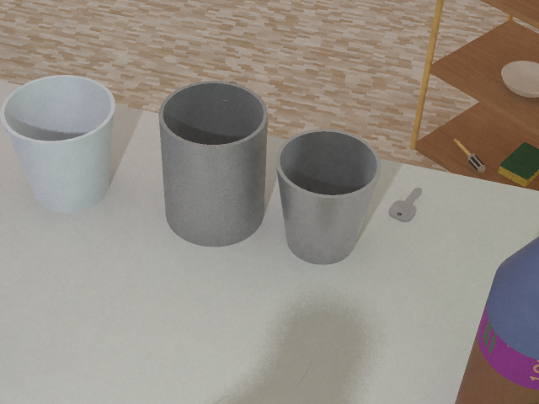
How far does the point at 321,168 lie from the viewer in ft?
2.194

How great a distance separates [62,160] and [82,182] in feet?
0.105

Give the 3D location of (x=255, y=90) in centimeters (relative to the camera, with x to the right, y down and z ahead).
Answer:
(-3.2, -26.0, 203.6)

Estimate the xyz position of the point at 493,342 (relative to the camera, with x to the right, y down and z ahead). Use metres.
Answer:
(0.121, 0.077, 0.475)

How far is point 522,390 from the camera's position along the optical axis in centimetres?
47.6

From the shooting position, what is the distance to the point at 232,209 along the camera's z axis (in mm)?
647

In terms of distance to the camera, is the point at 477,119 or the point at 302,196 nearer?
the point at 302,196

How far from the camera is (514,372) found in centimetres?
47.1

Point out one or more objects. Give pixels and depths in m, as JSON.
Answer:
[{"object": "key", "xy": [405, 207], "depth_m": 0.705}, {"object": "mug", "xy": [214, 175], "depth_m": 0.620}]

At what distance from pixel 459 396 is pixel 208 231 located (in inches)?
8.88

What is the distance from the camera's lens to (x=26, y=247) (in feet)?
2.177

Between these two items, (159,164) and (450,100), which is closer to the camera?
(159,164)

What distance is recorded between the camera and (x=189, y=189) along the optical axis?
634 millimetres

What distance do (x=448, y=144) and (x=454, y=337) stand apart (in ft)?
4.343

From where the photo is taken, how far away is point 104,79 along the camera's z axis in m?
2.048

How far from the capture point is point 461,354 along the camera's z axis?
60.3 centimetres

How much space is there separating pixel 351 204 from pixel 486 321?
0.512 ft

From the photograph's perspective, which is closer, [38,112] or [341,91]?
[38,112]
